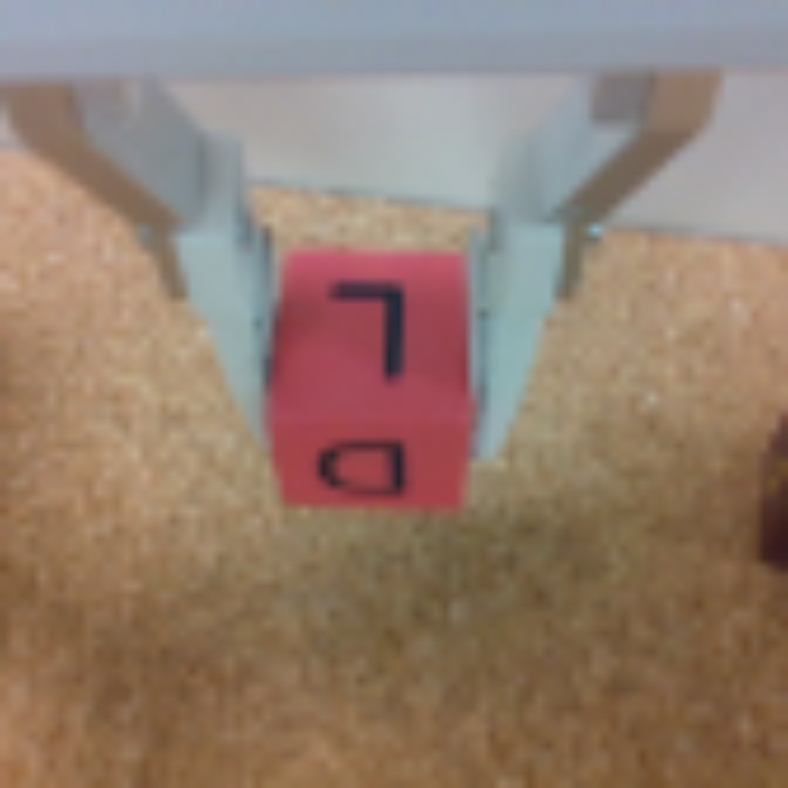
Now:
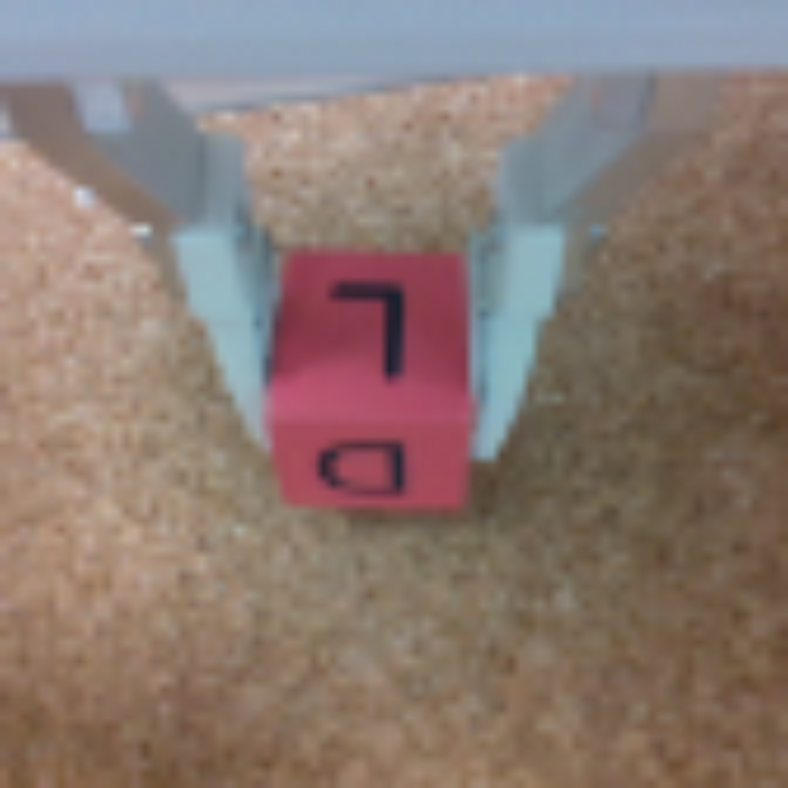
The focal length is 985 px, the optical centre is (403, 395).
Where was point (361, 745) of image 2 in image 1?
[269, 673]
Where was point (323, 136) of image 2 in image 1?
[380, 224]
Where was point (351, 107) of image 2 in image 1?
[408, 209]
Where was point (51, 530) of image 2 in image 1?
[85, 457]
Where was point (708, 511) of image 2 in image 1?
[585, 570]
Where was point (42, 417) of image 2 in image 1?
[104, 374]
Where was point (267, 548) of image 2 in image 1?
[243, 512]
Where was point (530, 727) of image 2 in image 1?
[400, 692]
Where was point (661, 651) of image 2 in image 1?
[517, 663]
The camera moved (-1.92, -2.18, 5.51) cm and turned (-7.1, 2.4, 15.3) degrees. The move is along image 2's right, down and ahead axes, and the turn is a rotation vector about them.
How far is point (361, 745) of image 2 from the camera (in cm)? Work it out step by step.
Same point in image 1: (269, 673)
Lens distortion: small
Without the rotation = (269, 673) rotated by (7.1, -2.4, -15.3) degrees = (292, 577)
Shift in y = 577 − 745 = -168 px
Pixels from centre = 577 − 395 = 182 px
Depth = (focal length × move down − pixels from centre × move ahead) ÷ shift = (985 × (-2.18) − 182 × 5.51) ÷ (-168) = (-2147.3 − 1002.82) ÷ (-168) = -3150.12 ÷ (-168) = 18.8 cm
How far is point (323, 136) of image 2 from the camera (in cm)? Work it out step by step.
Same point in image 1: (380, 224)
Lens distortion: small
Without the rotation = (380, 224) rotated by (7.1, -2.4, -15.3) degrees = (275, 114)
Shift in x = 275 − 323 = -48 px
Pixels from centre = 275 − 403 = -128 px
Depth = (focal length × move right − pixels from centre × move ahead) ÷ shift = (985 × (-1.92) − (-128) × 5.51) ÷ (-48) = (-1891.2 − (-705.28)) ÷ (-48) = -1185.92 ÷ (-48) = 24.7 cm
